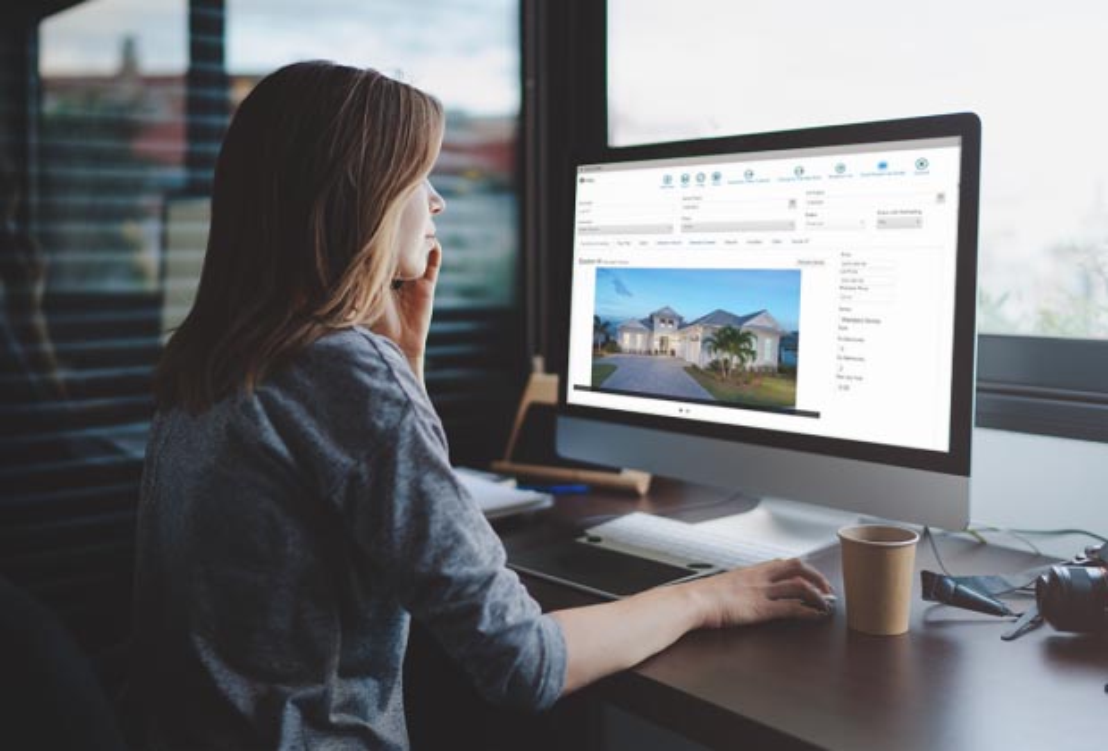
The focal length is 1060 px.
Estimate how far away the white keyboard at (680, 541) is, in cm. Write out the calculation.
Opposite edges: (584, 541), (802, 553)
Real size across the view ≈ 28.3 cm
Apparent size = √((802 - 584)² + (553 - 541)²) = 218 px
Depth = focal length × real size / apparent size = 1060 × 28.3 / 218 = 137.6 cm
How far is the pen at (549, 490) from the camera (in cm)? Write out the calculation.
Opposite edges: (519, 488), (589, 489)
Real size across the view ≈ 11.4 cm
Apparent size = √((589 - 519)² + (489 - 488)²) = 70 px
Depth = focal length × real size / apparent size = 1060 × 11.4 / 70 = 172.6 cm
